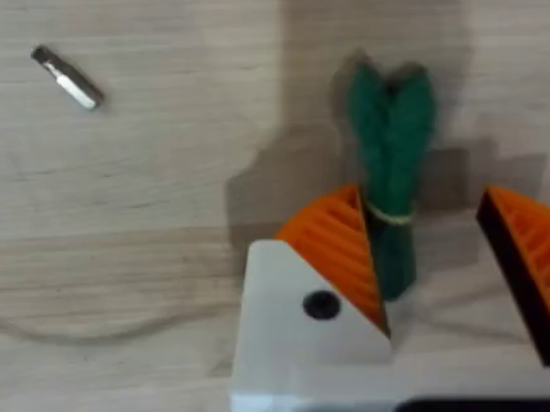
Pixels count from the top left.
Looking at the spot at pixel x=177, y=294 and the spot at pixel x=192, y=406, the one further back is the spot at pixel x=192, y=406.
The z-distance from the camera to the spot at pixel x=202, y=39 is 149mm.
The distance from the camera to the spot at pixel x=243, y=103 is 158mm.
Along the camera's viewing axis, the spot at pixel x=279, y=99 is 158mm out.
